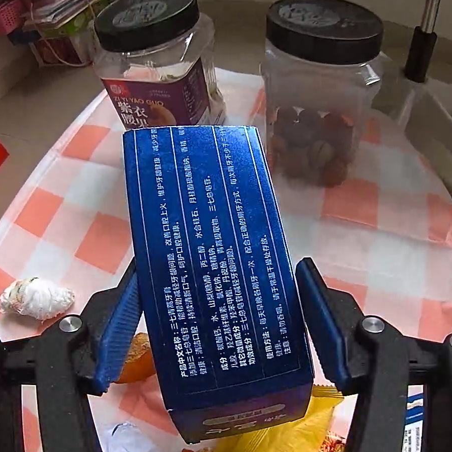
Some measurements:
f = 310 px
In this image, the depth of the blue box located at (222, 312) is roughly 10 centimetres.
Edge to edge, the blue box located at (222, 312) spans 5 centimetres.
